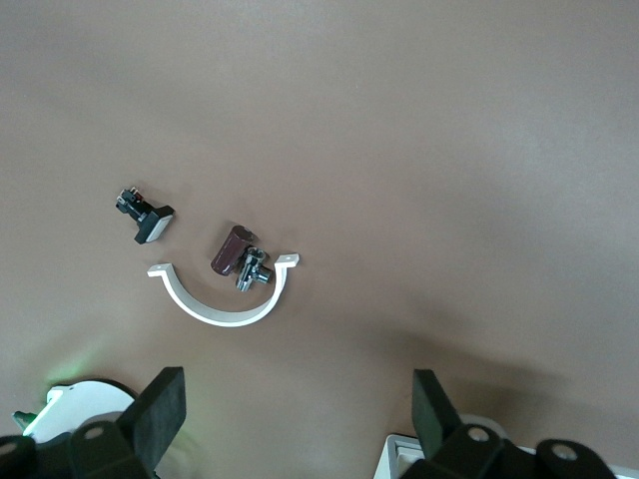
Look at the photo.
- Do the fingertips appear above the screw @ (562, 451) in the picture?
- Yes.
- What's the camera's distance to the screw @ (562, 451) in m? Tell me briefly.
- Maybe 0.094 meters.
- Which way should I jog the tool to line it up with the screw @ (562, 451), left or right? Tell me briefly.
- right
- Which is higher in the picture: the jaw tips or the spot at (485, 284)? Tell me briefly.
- In the picture, the spot at (485, 284) appears higher than the jaw tips.
